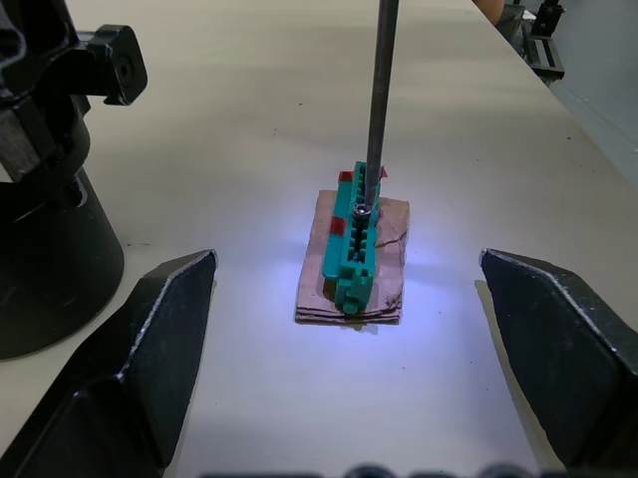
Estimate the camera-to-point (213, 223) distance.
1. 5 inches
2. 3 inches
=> 1.
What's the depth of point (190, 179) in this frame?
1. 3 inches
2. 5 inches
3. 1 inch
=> 2.
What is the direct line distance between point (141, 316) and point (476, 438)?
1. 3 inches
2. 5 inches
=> 1.
